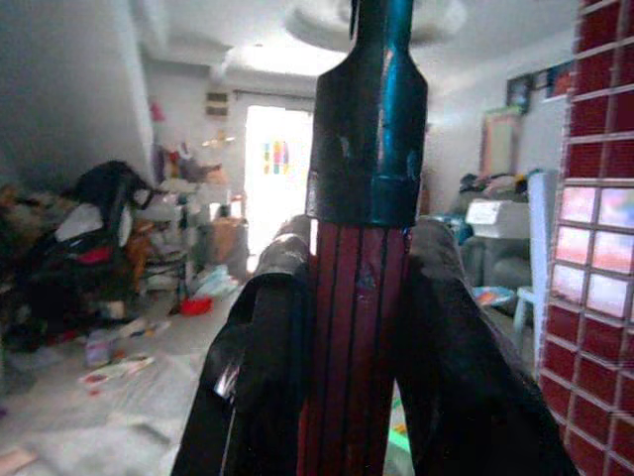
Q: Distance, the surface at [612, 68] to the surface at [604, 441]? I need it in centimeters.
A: 43.6 centimeters
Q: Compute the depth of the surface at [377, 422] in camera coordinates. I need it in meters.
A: 0.085 meters
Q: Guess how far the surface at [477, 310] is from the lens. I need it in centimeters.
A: 6.9 centimeters
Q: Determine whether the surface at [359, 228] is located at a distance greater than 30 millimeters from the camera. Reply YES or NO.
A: YES
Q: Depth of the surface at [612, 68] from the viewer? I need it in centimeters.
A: 47.8 centimeters
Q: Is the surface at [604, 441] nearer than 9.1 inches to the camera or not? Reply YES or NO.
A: NO
